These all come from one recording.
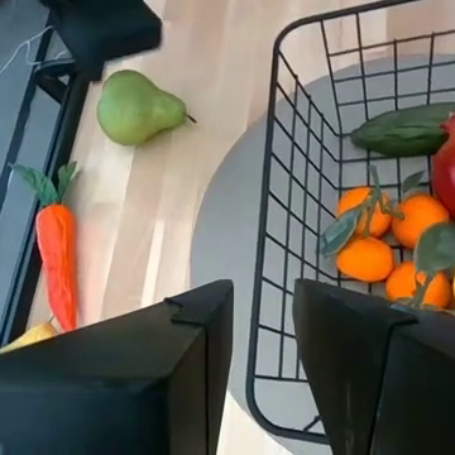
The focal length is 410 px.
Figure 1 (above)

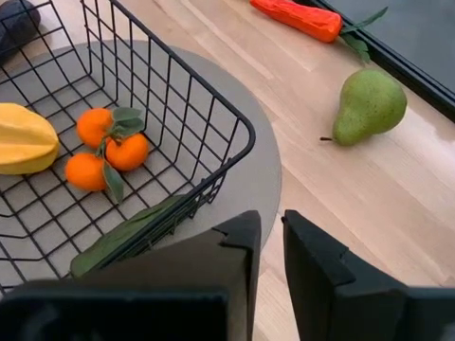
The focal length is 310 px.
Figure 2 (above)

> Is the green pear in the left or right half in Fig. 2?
right
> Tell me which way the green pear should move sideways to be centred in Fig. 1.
right
